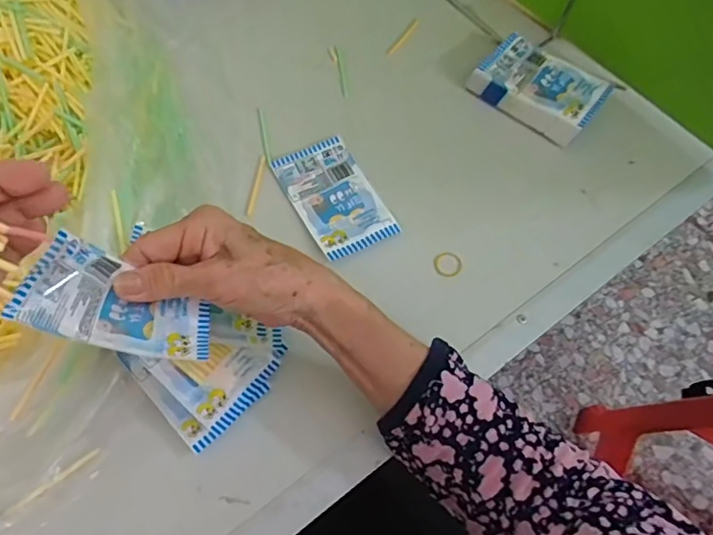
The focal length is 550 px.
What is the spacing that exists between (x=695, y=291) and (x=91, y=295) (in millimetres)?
1070

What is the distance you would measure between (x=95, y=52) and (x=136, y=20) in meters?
0.068

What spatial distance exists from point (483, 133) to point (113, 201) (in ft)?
1.053

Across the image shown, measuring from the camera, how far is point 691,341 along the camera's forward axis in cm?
100.3

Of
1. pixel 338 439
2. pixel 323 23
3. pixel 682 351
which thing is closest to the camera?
pixel 338 439

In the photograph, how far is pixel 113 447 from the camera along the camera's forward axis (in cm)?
35.1

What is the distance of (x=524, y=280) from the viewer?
442 millimetres

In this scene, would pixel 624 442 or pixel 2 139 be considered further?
pixel 624 442

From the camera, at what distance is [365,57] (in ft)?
1.724

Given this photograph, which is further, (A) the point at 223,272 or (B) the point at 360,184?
(B) the point at 360,184

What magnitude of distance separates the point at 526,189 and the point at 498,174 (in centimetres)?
2.7

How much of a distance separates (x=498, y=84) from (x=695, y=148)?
0.580 feet

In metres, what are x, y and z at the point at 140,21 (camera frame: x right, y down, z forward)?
(-0.198, -0.225, 0.486)

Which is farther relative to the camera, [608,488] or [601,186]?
[601,186]

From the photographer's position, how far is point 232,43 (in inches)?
20.50

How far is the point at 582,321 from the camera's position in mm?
1008

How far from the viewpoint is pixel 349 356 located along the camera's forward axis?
34.3 centimetres

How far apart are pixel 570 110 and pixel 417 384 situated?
0.292 meters

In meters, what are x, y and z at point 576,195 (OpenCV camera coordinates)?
(0.185, -0.061, 0.489)

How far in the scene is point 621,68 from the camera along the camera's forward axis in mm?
495

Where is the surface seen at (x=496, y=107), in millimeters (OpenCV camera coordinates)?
(124, -144, 508)

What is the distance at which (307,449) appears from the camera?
0.376 m

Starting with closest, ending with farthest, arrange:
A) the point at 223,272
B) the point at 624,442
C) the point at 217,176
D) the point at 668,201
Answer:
the point at 223,272 < the point at 217,176 < the point at 668,201 < the point at 624,442
